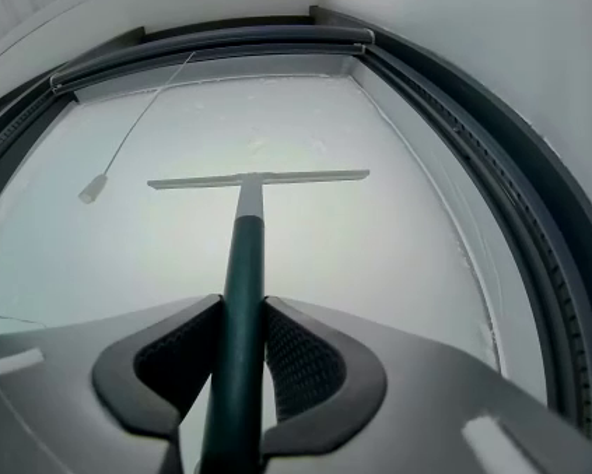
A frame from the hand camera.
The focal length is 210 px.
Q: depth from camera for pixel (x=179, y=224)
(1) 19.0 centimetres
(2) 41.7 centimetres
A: 1
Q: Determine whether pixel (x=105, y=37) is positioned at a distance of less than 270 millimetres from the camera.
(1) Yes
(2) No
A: 2
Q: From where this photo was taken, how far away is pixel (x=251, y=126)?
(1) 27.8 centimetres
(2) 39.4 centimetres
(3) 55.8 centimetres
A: 1
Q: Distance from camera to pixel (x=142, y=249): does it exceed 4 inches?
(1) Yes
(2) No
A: 1
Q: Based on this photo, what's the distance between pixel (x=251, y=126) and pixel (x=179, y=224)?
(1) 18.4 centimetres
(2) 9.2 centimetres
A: 1
